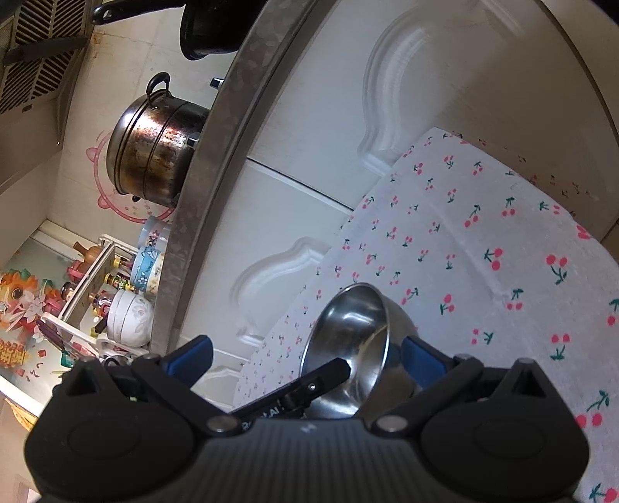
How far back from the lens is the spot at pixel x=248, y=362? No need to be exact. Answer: Approximately 49 centimeters.
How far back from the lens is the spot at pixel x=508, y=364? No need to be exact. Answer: Approximately 10 centimeters.
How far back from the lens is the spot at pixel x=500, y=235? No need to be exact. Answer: Approximately 13 centimeters.
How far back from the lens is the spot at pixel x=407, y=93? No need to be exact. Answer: Approximately 23 centimeters.
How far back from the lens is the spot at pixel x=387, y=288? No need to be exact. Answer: Approximately 22 centimeters.
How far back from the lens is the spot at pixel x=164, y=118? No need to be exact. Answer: Approximately 43 centimeters.
